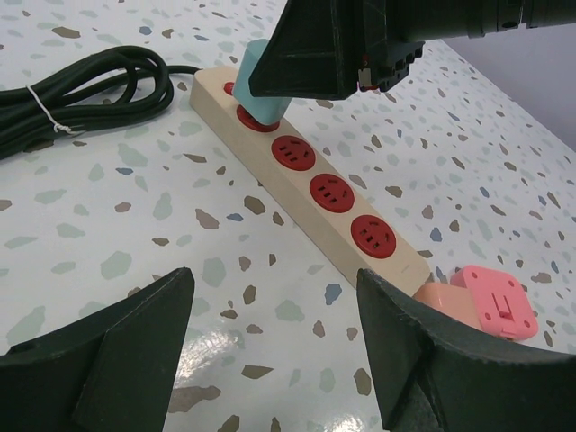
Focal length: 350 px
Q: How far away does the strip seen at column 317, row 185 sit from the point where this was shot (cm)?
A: The camera is 26.6 centimeters from the strip seen at column 317, row 185.
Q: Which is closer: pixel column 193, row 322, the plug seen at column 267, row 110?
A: Pixel column 193, row 322.
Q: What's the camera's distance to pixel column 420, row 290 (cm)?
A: 25.8 centimeters.
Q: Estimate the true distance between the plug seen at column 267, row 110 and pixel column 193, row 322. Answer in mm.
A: My estimate is 154 millimeters.
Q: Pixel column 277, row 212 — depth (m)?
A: The depth is 0.277 meters.
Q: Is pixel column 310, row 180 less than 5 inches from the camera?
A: Nope.
